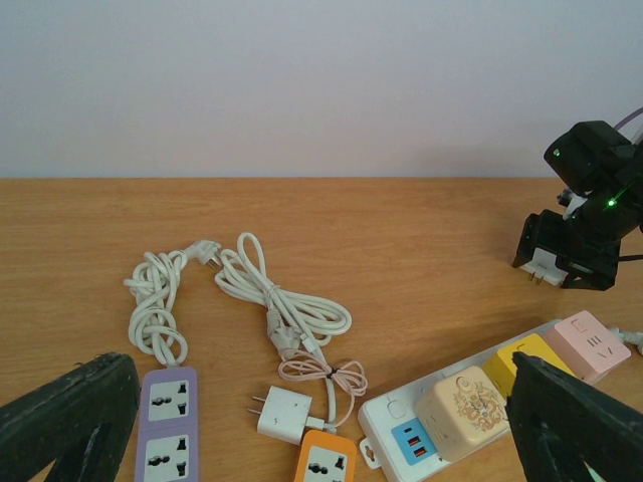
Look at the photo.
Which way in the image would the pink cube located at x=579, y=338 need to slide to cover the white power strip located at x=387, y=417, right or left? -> Left
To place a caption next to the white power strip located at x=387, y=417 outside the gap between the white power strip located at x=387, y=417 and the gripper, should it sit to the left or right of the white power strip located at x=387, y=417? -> Right
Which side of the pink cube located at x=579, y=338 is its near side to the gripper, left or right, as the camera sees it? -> Left
